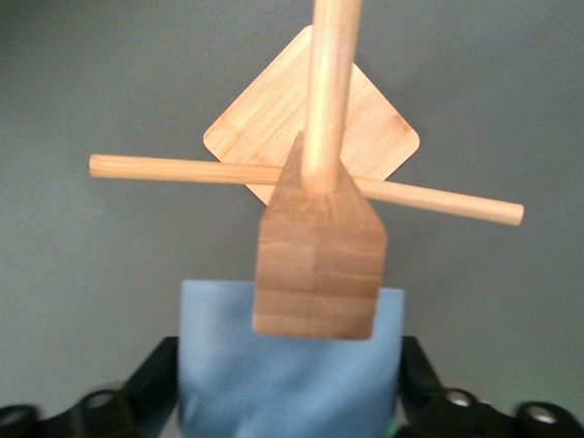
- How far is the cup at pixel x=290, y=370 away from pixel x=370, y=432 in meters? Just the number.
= 0.031
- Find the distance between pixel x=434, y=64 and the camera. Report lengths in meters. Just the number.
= 0.391
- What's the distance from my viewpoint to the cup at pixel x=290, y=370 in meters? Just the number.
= 0.114
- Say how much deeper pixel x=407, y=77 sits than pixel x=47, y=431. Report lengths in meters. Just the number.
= 0.289
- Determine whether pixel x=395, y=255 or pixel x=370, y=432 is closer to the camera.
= pixel x=370, y=432
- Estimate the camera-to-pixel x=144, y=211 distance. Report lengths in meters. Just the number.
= 0.438
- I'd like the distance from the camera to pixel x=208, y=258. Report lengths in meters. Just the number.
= 0.449
